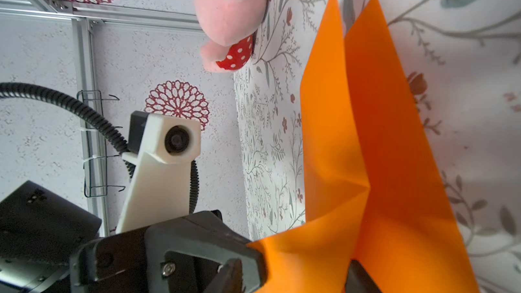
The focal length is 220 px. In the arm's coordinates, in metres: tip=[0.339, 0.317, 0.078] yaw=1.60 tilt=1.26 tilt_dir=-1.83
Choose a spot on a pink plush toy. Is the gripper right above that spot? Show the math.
Pink plush toy: at (229, 3)
Where the gripper would land: (396, 243)
Offset right in the image ≈ -0.185 m
Offset up in the image ≈ 0.165 m
Image right, in the arm's axes = (cos(yaw), sin(yaw)) = (cos(1.60), sin(1.60)) = (-0.029, 1.000)
Image up, in the arm's axes = (-sin(yaw), cos(yaw)) = (-1.000, -0.029)
Move = offset right * image right + offset up * image up = -0.185 * (-0.029, 1.000) + 0.165 * (-1.000, -0.029) = (-0.160, -0.190) m
Target = tip + move = (0.339, 0.317) + (-0.160, -0.190) = (0.179, 0.127) m
Distance to move = sqrt((-0.160)^2 + (-0.190)^2) = 0.248 m
Lined up (within 0.02 m)? 0.248 >= 0.02, so no
